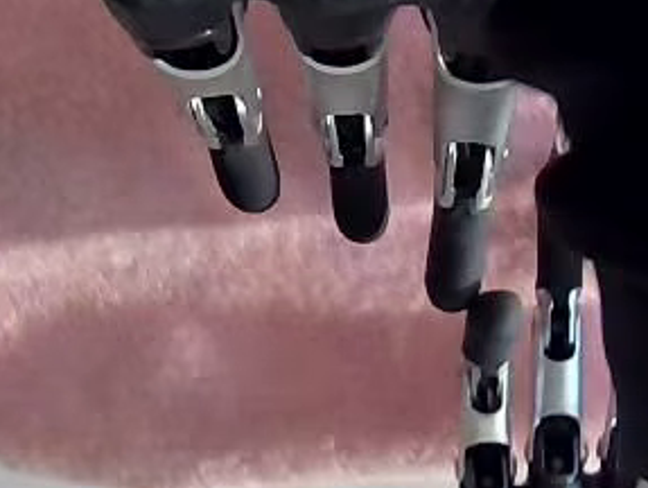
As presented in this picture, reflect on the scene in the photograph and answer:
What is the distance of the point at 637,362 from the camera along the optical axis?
2.92 inches

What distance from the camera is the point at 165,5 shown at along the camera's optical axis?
8.9 centimetres

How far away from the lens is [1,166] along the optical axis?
0.21m

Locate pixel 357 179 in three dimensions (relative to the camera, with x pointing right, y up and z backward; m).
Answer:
(0.009, 0.016, -0.177)

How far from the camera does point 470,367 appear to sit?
0.557 feet

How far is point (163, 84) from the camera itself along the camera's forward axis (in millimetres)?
183

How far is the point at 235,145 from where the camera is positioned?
16.2 cm

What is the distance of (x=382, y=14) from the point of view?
0.411ft

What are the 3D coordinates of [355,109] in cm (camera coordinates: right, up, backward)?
(0.7, 2.8, -15.4)

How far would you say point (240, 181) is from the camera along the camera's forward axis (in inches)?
6.86

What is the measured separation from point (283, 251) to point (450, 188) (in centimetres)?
7.3

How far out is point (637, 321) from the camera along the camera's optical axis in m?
0.07

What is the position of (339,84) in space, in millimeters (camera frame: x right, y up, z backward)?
(4, 32, -147)
